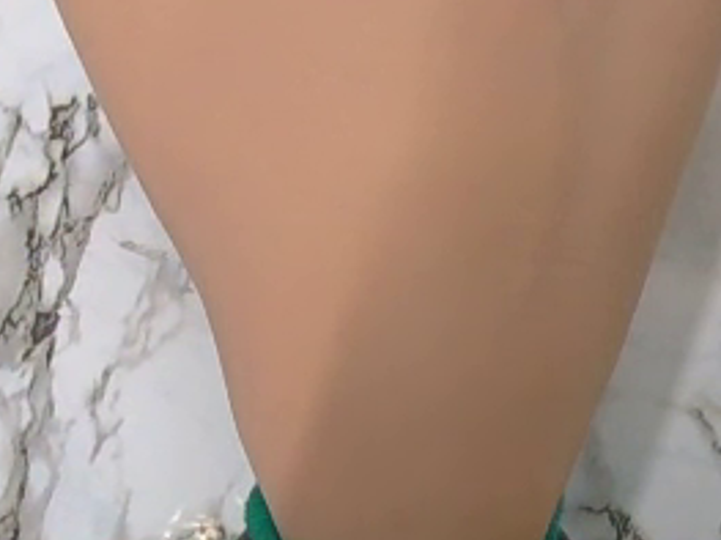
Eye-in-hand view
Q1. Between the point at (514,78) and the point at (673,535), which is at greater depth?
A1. point at (673,535)

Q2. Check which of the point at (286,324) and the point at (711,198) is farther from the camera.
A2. point at (711,198)

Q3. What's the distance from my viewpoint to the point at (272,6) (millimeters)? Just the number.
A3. 113

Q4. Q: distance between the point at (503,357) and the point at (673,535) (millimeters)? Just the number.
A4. 94

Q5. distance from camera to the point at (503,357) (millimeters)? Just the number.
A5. 111

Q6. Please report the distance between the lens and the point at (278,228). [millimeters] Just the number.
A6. 115

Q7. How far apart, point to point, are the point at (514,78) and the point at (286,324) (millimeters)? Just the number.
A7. 34

